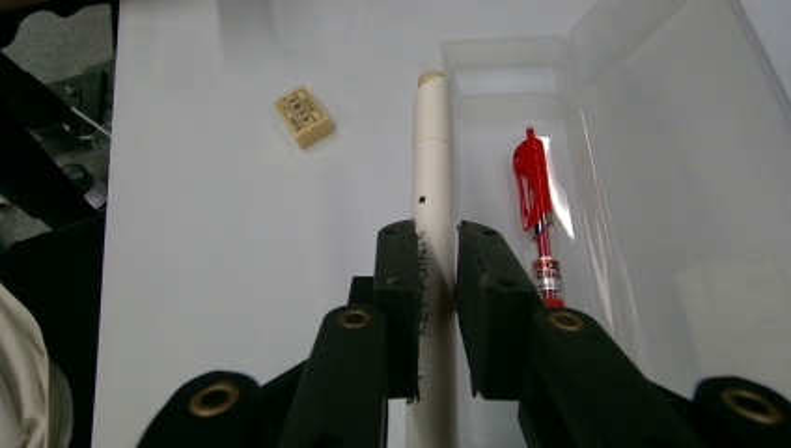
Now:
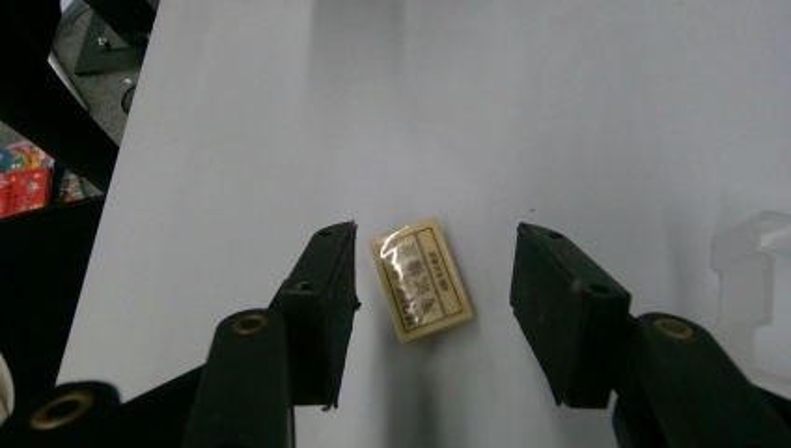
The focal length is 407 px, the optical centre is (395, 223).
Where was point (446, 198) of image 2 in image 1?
[312, 85]
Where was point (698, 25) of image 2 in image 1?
out of view
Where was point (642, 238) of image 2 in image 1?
[411, 77]
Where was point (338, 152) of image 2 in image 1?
[249, 78]
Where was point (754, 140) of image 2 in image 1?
[457, 27]
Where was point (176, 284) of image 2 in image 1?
[167, 161]
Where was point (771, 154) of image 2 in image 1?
[465, 31]
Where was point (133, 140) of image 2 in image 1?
[120, 102]
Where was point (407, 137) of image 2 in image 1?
[286, 63]
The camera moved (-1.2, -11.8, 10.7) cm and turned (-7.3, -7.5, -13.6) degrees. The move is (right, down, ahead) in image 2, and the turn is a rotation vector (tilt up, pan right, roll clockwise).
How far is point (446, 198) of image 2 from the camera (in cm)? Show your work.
Same point in image 1: (312, 85)
Lens distortion: small
With the camera's turn undone = (312, 85) rotated by (7.3, 7.5, 13.6) degrees = (405, 17)
Disparity in y = 17 - 198 = -181 px
Pixels from centre = 17 - 223 = -206 px
Depth = (focal length · move down - pixels from centre · move ahead) / disparity = (407 · (-11.8) - (-206) · 10.7) / (-181) = (-4802.6 - (-2204.2)) / (-181) = -2598.4 / (-181) = 14.4 cm
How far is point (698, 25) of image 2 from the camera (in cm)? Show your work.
Same point in image 1: out of view, so can't triangulate
Depth by eye ≈ 15.3 cm
